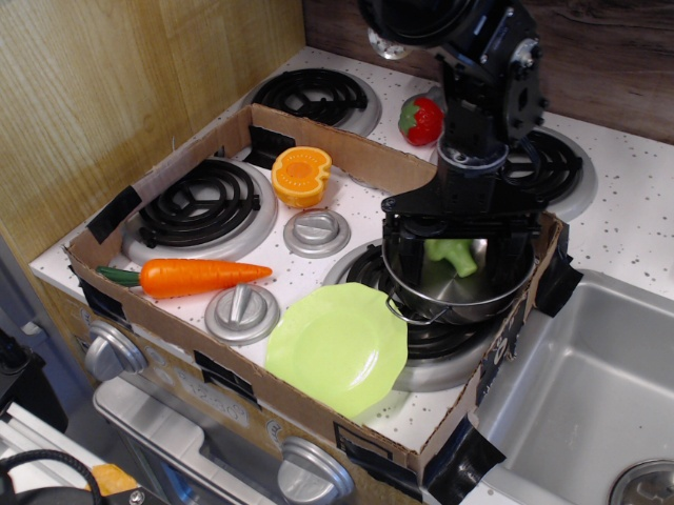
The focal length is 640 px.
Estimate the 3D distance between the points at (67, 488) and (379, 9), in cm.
23.9
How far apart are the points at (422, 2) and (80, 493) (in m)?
0.244
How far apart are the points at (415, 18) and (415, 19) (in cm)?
0.2
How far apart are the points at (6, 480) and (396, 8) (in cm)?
20.9
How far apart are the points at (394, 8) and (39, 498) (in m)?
0.248
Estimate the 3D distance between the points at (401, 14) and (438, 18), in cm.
1.5
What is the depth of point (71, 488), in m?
0.272
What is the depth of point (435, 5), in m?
0.250
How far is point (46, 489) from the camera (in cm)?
27.2
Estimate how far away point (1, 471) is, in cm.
19.1
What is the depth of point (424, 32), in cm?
25.7
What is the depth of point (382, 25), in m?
0.262
